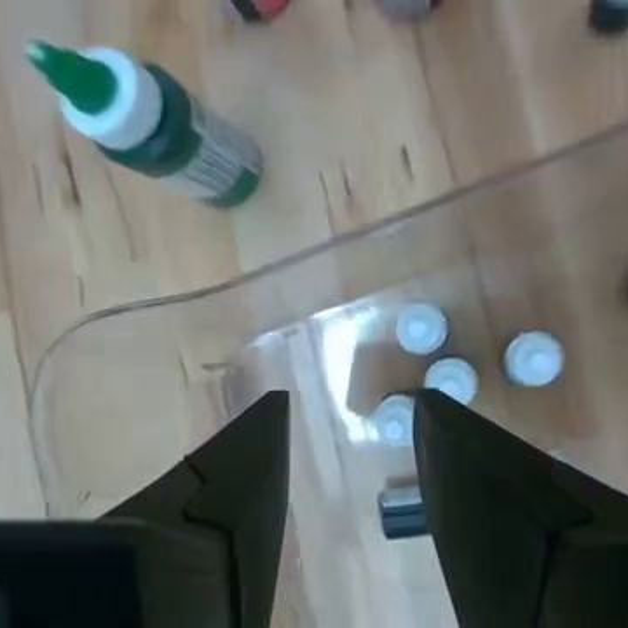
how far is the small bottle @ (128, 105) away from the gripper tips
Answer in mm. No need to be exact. 118 millimetres
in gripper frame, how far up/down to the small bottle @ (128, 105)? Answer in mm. up 58 millimetres
